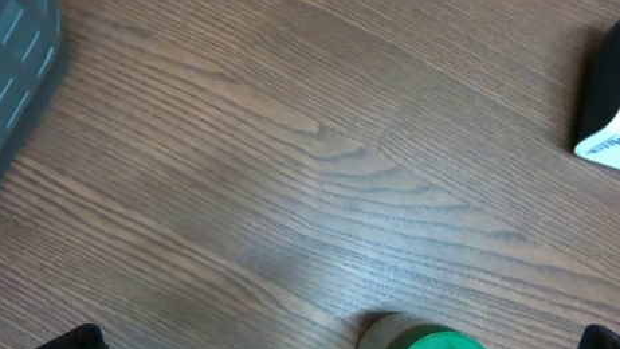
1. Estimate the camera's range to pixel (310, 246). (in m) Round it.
The distance from the camera to pixel (310, 246) is 0.32 m.
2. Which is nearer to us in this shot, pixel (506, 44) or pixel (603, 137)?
From the camera's viewpoint, the closer of pixel (506, 44) and pixel (603, 137) is pixel (603, 137).
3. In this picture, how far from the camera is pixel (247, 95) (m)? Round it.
The distance from the camera to pixel (247, 95) is 0.34 m.
